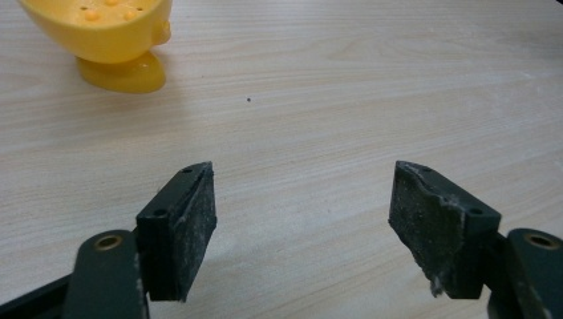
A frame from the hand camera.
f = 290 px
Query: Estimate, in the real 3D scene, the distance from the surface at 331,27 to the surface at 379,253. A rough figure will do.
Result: About 22 cm.
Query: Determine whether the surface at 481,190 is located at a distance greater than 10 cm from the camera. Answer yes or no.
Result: Yes.
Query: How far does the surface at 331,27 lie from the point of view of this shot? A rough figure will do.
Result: About 28 cm.
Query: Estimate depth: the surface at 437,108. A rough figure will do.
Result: About 24 cm.
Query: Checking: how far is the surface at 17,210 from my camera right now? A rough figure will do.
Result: About 12 cm.
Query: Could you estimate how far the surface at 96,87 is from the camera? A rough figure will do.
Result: About 17 cm.
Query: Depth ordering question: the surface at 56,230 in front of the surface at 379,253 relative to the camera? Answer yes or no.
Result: Yes.
